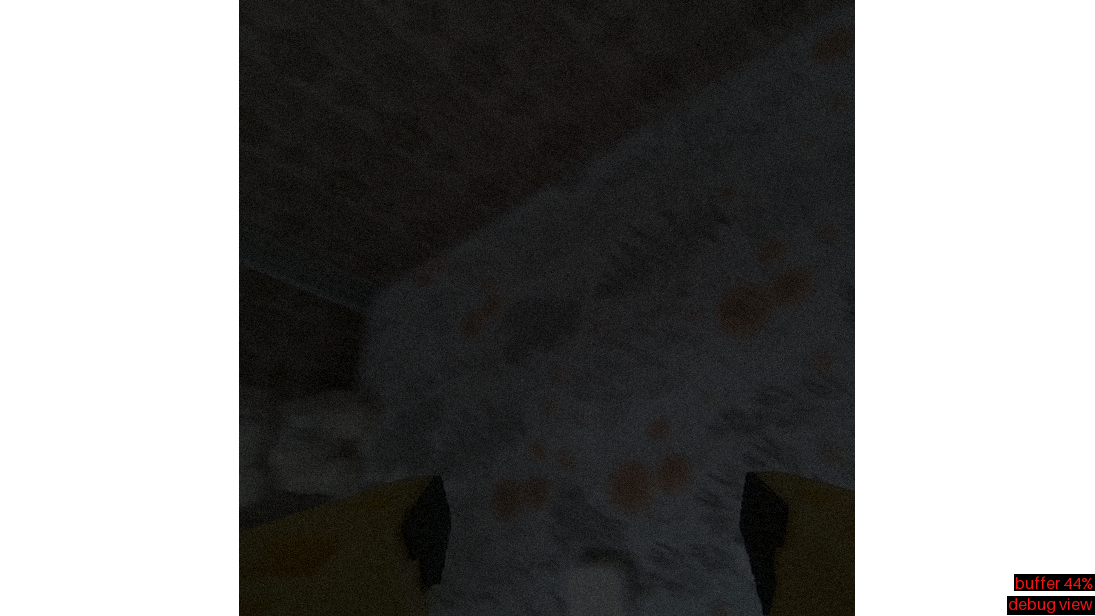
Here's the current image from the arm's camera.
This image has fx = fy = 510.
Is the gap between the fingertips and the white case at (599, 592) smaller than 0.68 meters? Yes
